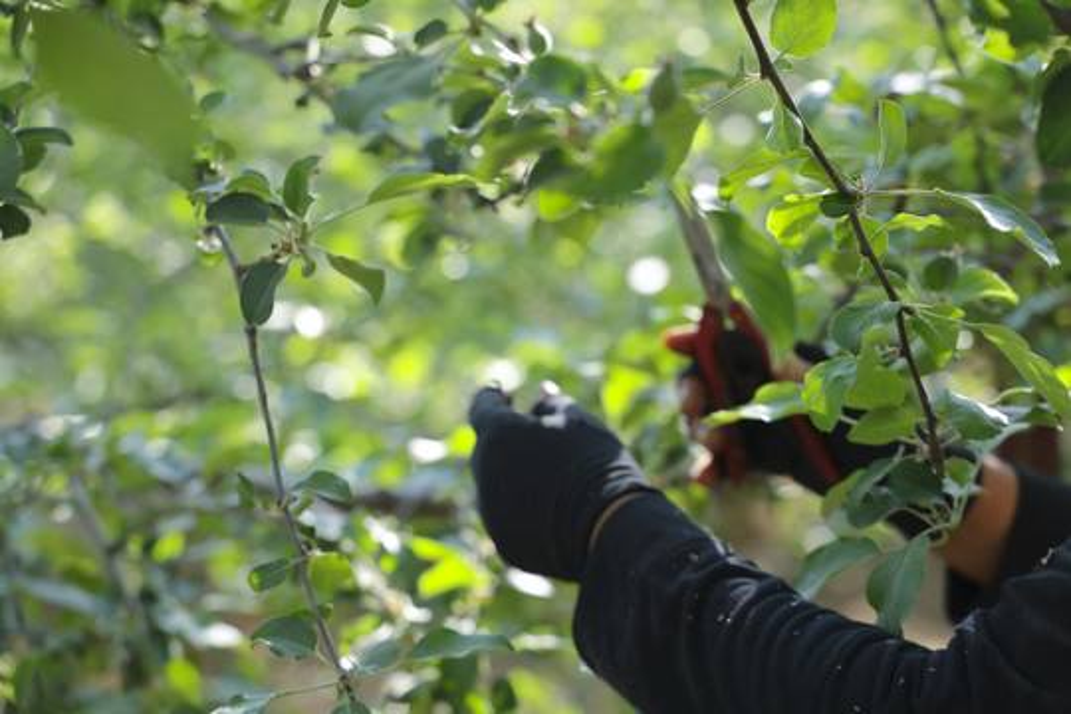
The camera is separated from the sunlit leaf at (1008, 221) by 63.7 cm.
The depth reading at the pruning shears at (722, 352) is 90.5 cm.
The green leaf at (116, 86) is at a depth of 49.4 cm.
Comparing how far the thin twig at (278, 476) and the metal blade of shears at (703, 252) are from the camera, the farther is the metal blade of shears.
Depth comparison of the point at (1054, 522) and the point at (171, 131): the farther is the point at (1054, 522).
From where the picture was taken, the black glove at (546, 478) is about 80.7 cm away.
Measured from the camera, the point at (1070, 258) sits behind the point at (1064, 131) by 11.8 cm.
